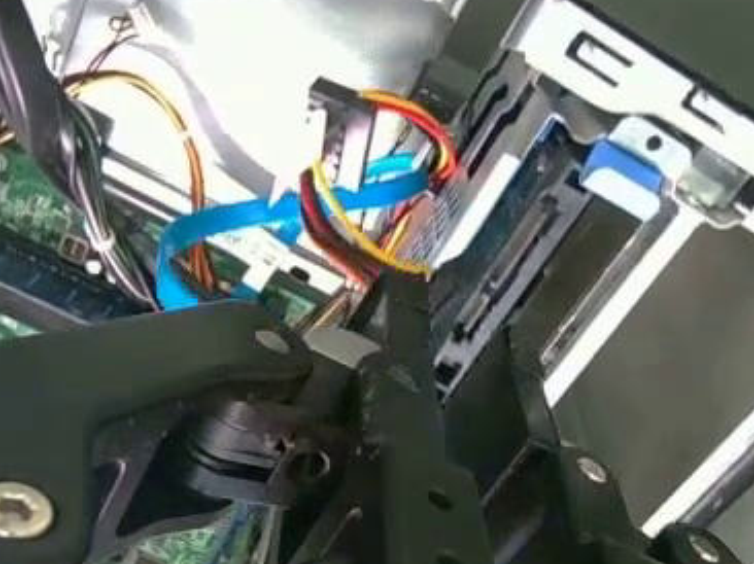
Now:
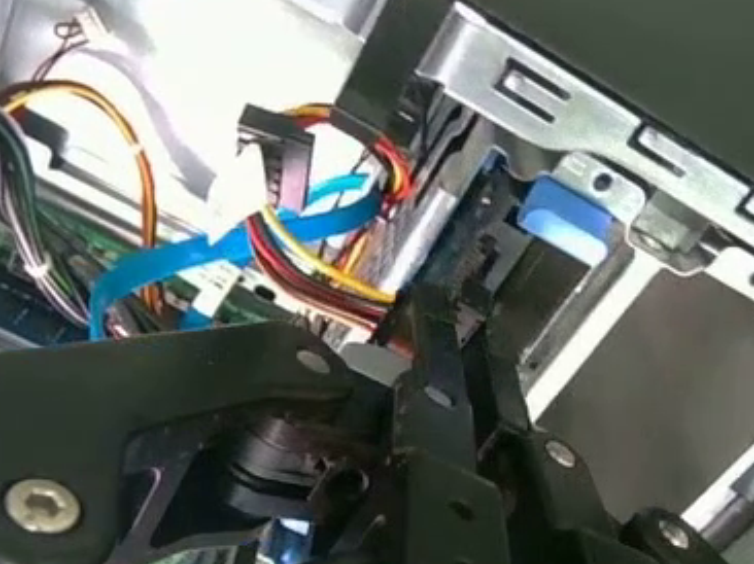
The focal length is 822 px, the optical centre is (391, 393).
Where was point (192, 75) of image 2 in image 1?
[236, 66]
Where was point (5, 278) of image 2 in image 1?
[54, 261]
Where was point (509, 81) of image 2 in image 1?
[581, 50]
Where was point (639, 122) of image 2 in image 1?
[692, 86]
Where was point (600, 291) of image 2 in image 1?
[644, 247]
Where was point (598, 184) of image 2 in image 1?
[651, 145]
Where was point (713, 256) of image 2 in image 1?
[745, 214]
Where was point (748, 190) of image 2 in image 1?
out of view
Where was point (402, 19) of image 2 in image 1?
out of view
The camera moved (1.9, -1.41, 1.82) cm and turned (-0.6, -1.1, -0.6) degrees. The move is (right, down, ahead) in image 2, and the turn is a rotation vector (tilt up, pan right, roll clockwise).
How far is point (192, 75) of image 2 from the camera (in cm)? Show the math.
Same point in image 1: (236, 66)
Lens distortion: small
Corrected for the turn = (236, 66) rotated by (0.6, 1.1, 0.6) degrees = (255, 56)
Disparity in x = 255 − 192 = 63 px
Pixels from centre = 255 − 391 = -136 px
Depth = (focal length × move right − pixels from centre × move ahead) ÷ disparity = (822 × 1.9 − (-136) × 1.82) ÷ 63 = (1561.8 − (-247.52)) ÷ 63 = 1809.32 ÷ 63 = 28.7 cm
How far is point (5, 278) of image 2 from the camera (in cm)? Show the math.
Same point in image 1: (54, 261)
Lens distortion: small
Corrected for the turn = (54, 261) rotated by (0.6, 1.1, 0.6) degrees = (73, 250)
Disparity in x = 73 − 5 = 68 px
Pixels from centre = 73 − 391 = -318 px
Depth = (focal length × move right − pixels from centre × move ahead) ÷ disparity = (822 × 1.9 − (-318) × 1.82) ÷ 68 = (1561.8 − (-578.76)) ÷ 68 = 2140.56 ÷ 68 = 31.5 cm
